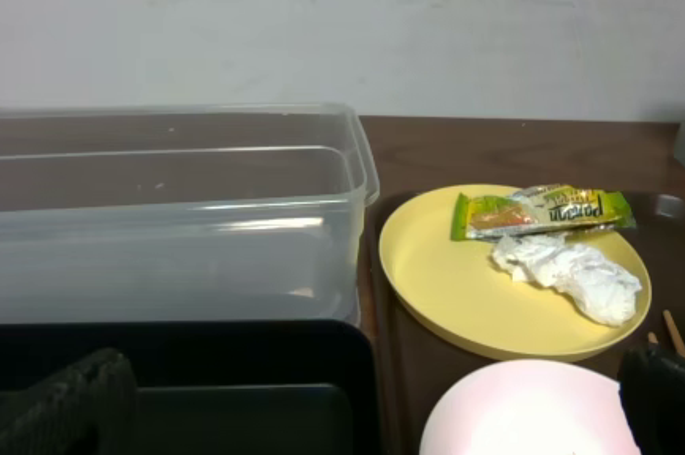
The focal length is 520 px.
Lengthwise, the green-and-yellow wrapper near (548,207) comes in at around 133mm.
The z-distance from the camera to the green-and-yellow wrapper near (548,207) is 408mm.
